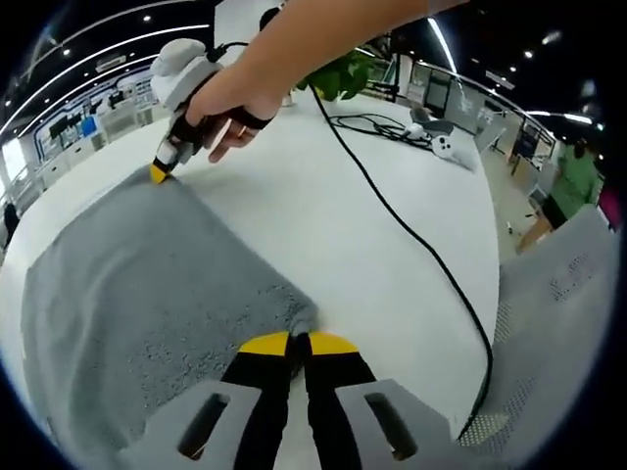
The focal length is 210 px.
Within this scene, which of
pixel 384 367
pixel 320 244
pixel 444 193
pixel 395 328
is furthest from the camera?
pixel 444 193

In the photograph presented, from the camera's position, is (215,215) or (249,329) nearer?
(249,329)

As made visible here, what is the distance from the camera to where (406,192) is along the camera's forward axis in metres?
0.265

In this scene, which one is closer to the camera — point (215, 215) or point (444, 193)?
point (215, 215)

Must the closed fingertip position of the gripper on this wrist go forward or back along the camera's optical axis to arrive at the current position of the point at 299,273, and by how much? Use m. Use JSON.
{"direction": "forward", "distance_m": 0.037}

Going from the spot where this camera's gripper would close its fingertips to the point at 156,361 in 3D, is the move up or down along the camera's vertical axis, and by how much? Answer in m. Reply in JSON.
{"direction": "down", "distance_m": 0.027}

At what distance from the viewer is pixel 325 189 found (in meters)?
0.251

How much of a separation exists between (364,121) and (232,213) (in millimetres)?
554

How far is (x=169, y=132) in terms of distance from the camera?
0.596 ft

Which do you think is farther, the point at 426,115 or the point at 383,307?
the point at 426,115

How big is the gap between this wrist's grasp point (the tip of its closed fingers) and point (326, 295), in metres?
0.031

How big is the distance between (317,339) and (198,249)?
123 mm

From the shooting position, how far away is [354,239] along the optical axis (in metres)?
0.192

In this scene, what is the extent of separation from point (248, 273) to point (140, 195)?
8.16 inches

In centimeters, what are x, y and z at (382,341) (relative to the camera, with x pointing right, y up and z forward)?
(5.2, -7.0, 12.4)

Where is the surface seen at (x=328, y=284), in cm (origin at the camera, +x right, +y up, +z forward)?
(1.6, -3.5, 15.6)

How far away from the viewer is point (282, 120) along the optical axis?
497 mm

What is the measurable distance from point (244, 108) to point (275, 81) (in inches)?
2.19

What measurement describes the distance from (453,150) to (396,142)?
0.152 m

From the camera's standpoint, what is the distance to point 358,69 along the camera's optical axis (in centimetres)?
42.7

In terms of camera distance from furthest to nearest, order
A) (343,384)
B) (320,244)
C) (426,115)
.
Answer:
1. (426,115)
2. (320,244)
3. (343,384)

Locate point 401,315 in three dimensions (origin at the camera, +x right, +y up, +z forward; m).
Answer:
(0.071, -0.058, 0.138)

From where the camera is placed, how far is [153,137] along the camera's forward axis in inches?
18.14

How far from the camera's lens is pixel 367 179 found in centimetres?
27.3

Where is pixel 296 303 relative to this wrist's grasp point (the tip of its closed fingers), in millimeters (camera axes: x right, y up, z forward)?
(-5, 7, 12)

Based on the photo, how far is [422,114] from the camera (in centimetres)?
57.3

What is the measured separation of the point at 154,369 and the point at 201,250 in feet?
0.343
